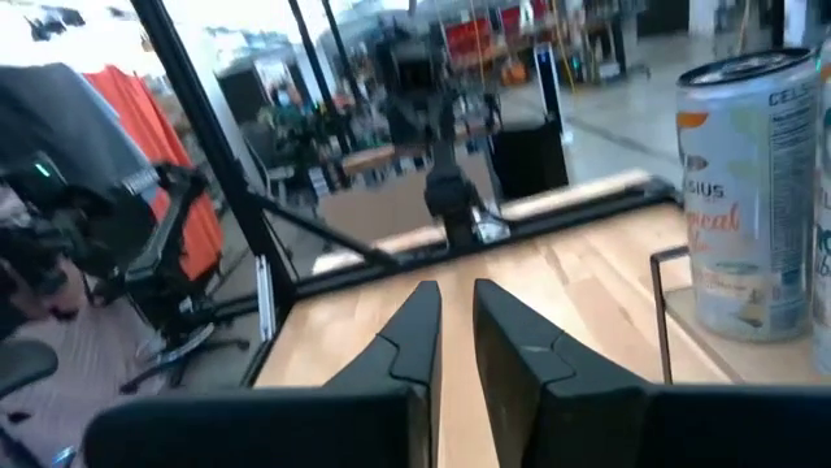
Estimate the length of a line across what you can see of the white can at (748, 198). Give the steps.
Actual span ≈ 15.9 cm
Edge pixels: (748, 53), (748, 339)
Apparent span = 339 - 53 = 286 px
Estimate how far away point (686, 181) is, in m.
0.238
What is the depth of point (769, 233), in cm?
21.6
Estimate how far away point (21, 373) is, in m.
1.368
